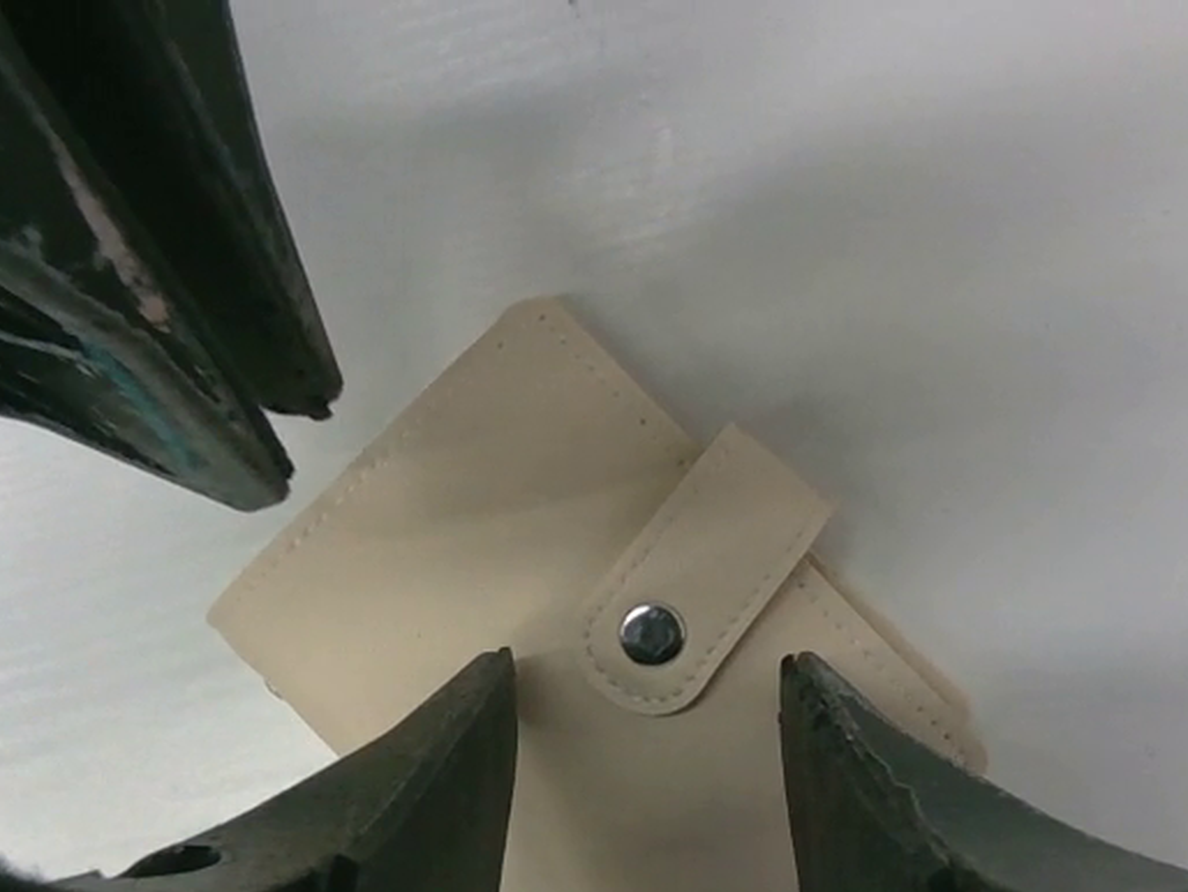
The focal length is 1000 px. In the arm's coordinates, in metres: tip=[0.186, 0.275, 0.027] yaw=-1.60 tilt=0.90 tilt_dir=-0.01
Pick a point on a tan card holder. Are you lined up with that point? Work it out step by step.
Tan card holder: pixel (535, 514)
Spot straight below the gripper: (646, 668)
Gap right in the image ≈ -0.019 m
Gap up in the image ≈ 0.023 m
Image right, in the arm's axes = (cos(yaw), sin(yaw)) = (cos(-1.60), sin(-1.60)) = (-0.029, -1.000)
Image up, in the arm's axes = (-sin(yaw), cos(yaw)) = (1.000, -0.029)
Move = gap right * image right + gap up * image up = -0.019 * (-0.029, -1.000) + 0.023 * (1.000, -0.029) = (0.024, 0.018) m
Target = tip + move = (0.186, 0.275) + (0.024, 0.018) = (0.210, 0.293) m
Distance to move = sqrt(0.024^2 + 0.018^2) = 0.030 m
Lined up (within 0.02 m)? 0.030 >= 0.02, so no
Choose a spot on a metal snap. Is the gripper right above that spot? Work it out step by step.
Metal snap: pixel (650, 625)
Spot straight below the gripper: (646, 668)
Gap right in the image ≈ 0.001 m
Gap up in the image ≈ 0.006 m
Image right, in the arm's axes = (cos(yaw), sin(yaw)) = (cos(-1.60), sin(-1.60)) = (-0.029, -1.000)
Image up, in the arm's axes = (-sin(yaw), cos(yaw)) = (1.000, -0.029)
Move = gap right * image right + gap up * image up = 0.001 * (-0.029, -1.000) + 0.006 * (1.000, -0.029) = (0.006, -0.001) m
Target = tip + move = (0.186, 0.275) + (0.006, -0.001) = (0.192, 0.274) m
Distance to move = sqrt(0.006^2 + (-0.001)^2) = 0.006 m
Lined up (within 0.02 m)? 0.006 < 0.02, so yes
